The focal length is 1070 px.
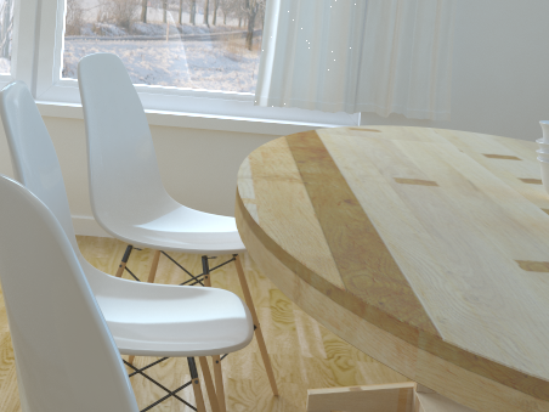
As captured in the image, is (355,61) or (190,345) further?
(355,61)

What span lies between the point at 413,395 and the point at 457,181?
2.52 ft

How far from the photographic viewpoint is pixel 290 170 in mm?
2318

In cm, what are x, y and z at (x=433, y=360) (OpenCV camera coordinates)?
(19, 18, 133)

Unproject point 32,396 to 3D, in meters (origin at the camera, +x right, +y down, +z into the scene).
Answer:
(-0.27, 0.21, 1.22)

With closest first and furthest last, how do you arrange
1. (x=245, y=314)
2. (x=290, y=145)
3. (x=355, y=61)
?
(x=245, y=314)
(x=290, y=145)
(x=355, y=61)

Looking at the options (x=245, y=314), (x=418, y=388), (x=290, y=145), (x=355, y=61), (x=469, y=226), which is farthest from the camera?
(x=355, y=61)

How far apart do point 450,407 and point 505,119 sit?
1945 millimetres

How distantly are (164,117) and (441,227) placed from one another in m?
2.59

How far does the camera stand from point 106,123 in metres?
2.80

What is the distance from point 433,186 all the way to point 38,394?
1275mm

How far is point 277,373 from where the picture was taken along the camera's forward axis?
10.4ft

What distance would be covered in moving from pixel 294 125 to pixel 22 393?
10.4ft

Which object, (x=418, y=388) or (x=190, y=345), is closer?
(x=190, y=345)

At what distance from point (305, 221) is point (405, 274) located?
31cm

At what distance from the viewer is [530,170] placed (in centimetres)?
261

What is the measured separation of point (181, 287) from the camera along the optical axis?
2.29 metres

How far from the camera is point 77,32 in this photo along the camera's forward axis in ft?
14.5

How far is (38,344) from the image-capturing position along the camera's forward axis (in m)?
1.14

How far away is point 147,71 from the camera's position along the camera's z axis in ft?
14.6

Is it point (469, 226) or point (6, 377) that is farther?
point (6, 377)

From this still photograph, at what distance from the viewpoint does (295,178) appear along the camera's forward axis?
7.35ft

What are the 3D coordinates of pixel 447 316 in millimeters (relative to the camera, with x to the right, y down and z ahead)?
(218, 138, 1405)
